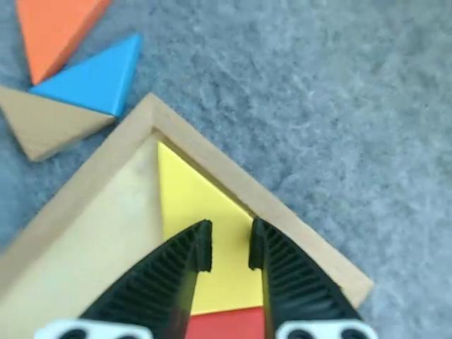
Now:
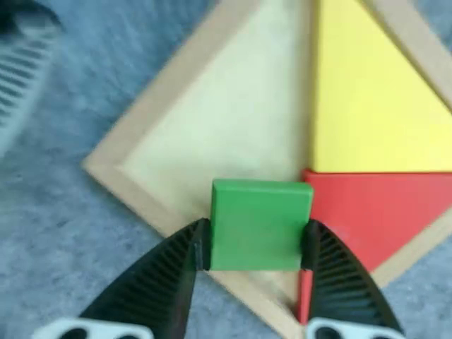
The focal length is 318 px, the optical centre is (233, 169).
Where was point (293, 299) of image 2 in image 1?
out of view
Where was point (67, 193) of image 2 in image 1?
out of view
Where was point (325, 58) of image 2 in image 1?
[164, 210]
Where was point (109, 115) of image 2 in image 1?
out of view
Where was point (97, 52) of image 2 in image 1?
out of view
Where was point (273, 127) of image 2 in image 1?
hidden
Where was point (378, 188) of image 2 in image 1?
[234, 324]
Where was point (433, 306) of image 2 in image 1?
out of view
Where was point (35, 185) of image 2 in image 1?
out of view
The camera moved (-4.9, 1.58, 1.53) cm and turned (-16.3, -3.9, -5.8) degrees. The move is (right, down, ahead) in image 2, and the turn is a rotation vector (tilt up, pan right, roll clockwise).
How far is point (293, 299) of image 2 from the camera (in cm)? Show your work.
In image 1: out of view, so can't triangulate
Estimated depth ≈ 13.8 cm
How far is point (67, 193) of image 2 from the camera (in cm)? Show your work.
In image 1: out of view, so can't triangulate
Estimated depth ≈ 13.1 cm
